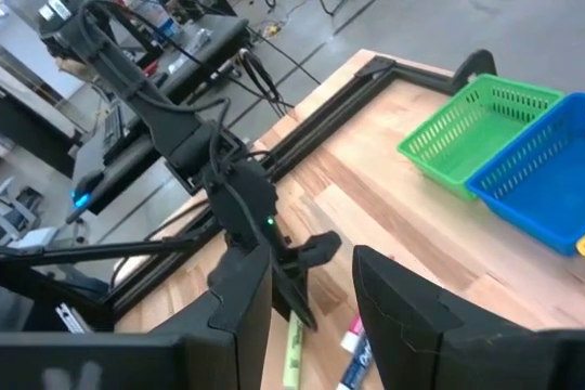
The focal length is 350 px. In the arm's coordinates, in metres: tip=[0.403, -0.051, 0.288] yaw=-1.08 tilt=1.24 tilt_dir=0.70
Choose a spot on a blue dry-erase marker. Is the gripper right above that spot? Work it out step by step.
Blue dry-erase marker: at (360, 364)
Where the gripper would land: below the picture
Error right in the picture ≈ -0.086 m
Error up in the picture ≈ 0.080 m
Picture right, in the arm's axes = (cos(yaw), sin(yaw)) = (cos(-1.08), sin(-1.08)) = (0.471, -0.882)
Picture up, in the arm's axes = (-sin(yaw), cos(yaw)) = (0.882, 0.471)
Move = error right · picture right + error up · picture up = -0.086 · (0.471, -0.882) + 0.080 · (0.882, 0.471) = (0.030, 0.114) m
Goal = tip + move = (0.403, -0.051) + (0.030, 0.114) = (0.433, 0.063) m
Length of the move = √(0.030² + 0.114²) = 0.118 m
Lined up (within 0.02 m)? 0.118 ≥ 0.02, so no
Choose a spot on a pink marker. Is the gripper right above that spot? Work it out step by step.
Pink marker: at (350, 340)
Where the gripper would land: below the picture
Error right in the picture ≈ -0.092 m
Error up in the picture ≈ 0.106 m
Picture right, in the arm's axes = (cos(yaw), sin(yaw)) = (cos(-1.08), sin(-1.08)) = (0.471, -0.882)
Picture up, in the arm's axes = (-sin(yaw), cos(yaw)) = (0.882, 0.471)
Move = error right · picture right + error up · picture up = -0.092 · (0.471, -0.882) + 0.106 · (0.882, 0.471) = (0.050, 0.131) m
Goal = tip + move = (0.403, -0.051) + (0.050, 0.131) = (0.453, 0.080) m
Length of the move = √(0.050² + 0.131²) = 0.140 m
Lined up (within 0.02 m)? 0.140 ≥ 0.02, so no
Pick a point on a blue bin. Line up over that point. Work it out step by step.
Blue bin: at (548, 183)
Where the gripper would land: below the picture
Error right in the picture ≈ 0.160 m
Error up in the picture ≈ 0.222 m
Picture right, in the arm's axes = (cos(yaw), sin(yaw)) = (cos(-1.08), sin(-1.08)) = (0.471, -0.882)
Picture up, in the arm's axes = (-sin(yaw), cos(yaw)) = (0.882, 0.471)
Move = error right · picture right + error up · picture up = 0.160 · (0.471, -0.882) + 0.222 · (0.882, 0.471) = (0.271, -0.037) m
Goal = tip + move = (0.403, -0.051) + (0.271, -0.037) = (0.674, -0.088) m
Length of the move = √(0.271² + (-0.037)²) = 0.274 m
Lined up already (within 0.02 m)? 0.274 ≥ 0.02, so no
